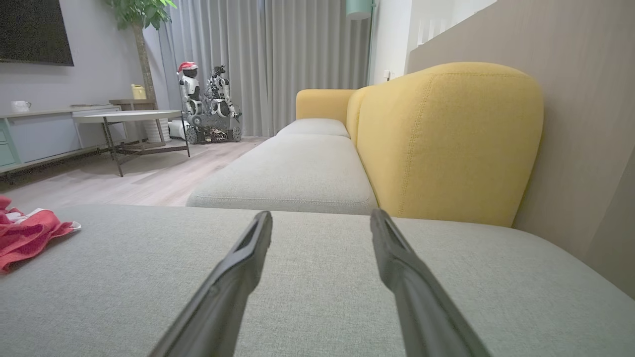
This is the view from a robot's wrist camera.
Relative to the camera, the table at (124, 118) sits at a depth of 179.2 centimetres.
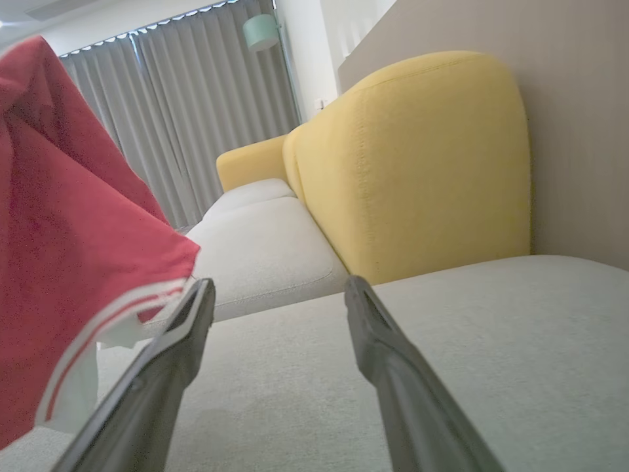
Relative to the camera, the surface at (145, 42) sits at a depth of 328.3 centimetres.
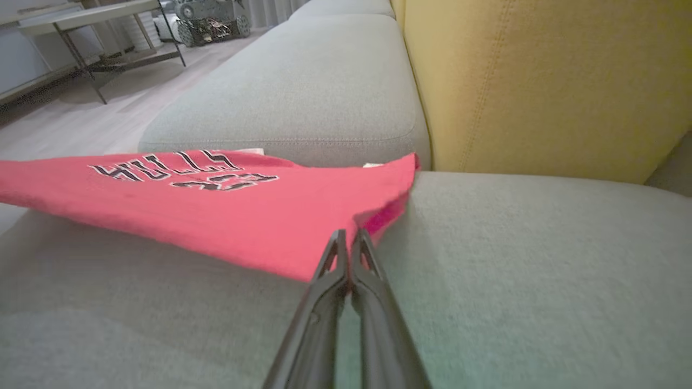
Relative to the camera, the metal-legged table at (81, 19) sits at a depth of 135.8 centimetres.
